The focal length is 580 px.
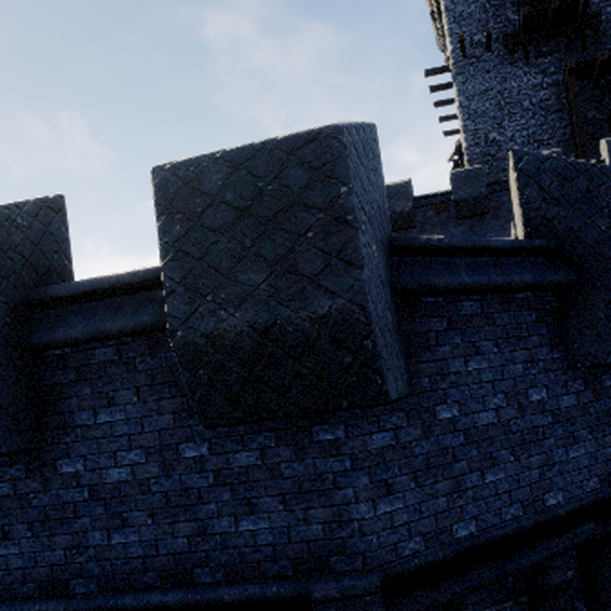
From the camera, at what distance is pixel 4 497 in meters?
5.20

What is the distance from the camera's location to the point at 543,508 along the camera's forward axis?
4840 mm

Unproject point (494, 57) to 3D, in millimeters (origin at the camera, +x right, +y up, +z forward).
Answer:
(9336, 12090, 28185)

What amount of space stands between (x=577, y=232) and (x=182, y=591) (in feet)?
15.4

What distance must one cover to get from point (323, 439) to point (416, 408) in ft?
2.57

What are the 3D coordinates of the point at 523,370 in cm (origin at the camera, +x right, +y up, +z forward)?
(200, -60, 503)

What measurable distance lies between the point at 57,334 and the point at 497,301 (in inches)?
144

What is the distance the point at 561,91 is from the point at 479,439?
27.1 metres

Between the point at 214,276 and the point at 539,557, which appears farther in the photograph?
the point at 539,557

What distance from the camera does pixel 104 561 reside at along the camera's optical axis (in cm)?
483

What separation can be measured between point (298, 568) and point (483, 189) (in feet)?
66.9

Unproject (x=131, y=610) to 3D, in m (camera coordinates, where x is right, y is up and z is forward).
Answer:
(-1.31, -2.36, 4.59)

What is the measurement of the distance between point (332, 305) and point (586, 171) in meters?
3.39

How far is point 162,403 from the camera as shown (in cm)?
479

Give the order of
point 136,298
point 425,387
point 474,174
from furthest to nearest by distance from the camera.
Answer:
point 474,174 > point 136,298 > point 425,387

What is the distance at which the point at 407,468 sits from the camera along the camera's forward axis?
435 cm

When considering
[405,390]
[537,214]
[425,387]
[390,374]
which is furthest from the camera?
[537,214]

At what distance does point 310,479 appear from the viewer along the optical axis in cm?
431

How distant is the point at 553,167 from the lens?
18.1ft

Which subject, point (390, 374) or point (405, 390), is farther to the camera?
point (405, 390)

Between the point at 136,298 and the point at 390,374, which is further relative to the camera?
the point at 136,298

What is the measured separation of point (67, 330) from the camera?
4937 millimetres

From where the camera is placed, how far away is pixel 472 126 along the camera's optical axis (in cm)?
2824
